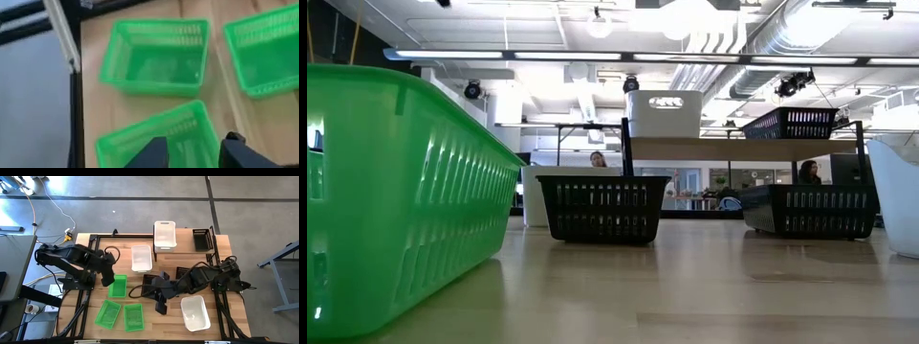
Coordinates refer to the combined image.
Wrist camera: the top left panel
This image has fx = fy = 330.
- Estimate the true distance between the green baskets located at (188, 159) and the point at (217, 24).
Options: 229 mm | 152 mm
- 229 mm
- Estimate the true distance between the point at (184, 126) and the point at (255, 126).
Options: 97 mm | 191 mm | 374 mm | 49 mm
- 97 mm
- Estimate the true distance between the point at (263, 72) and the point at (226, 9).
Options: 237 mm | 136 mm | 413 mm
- 136 mm
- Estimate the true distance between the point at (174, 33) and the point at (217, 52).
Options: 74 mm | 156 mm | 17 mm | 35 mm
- 74 mm
